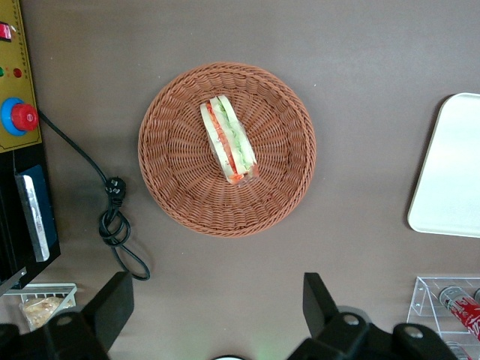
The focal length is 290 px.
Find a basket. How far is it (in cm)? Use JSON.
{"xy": [173, 187], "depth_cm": 53.0}
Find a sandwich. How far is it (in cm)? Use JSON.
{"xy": [229, 141], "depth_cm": 43.0}
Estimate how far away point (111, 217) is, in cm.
56.0
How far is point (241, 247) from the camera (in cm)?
59.5
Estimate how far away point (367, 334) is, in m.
0.10
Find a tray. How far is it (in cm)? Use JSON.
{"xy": [453, 172], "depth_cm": 54.1}
